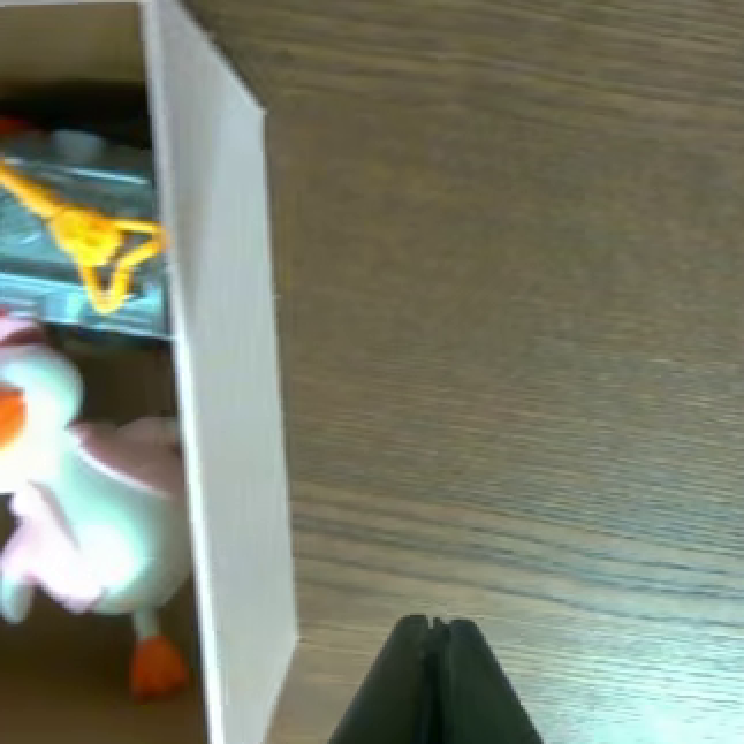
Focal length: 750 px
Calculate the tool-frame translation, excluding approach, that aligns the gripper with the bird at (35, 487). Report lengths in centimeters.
left 11.6 centimeters, down 4.4 centimeters
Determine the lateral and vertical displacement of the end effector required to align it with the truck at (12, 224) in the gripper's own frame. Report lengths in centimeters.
left 10.6 centimeters, up 3.0 centimeters
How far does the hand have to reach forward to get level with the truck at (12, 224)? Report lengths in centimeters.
approx. 11.0 centimeters
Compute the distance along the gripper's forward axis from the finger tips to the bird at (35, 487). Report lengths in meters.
approx. 0.107 meters
